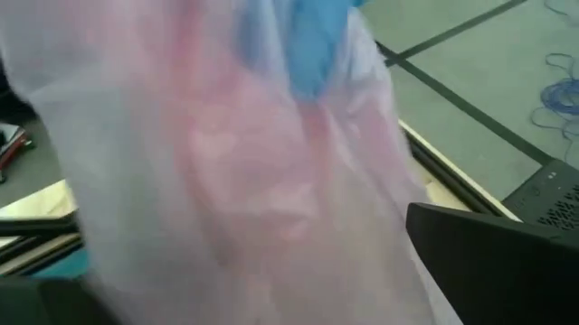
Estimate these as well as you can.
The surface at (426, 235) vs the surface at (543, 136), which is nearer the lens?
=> the surface at (426, 235)
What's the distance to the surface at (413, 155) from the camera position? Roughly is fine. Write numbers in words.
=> fifty centimetres
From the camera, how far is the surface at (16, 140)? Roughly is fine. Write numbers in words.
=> one hundred seventy-five centimetres
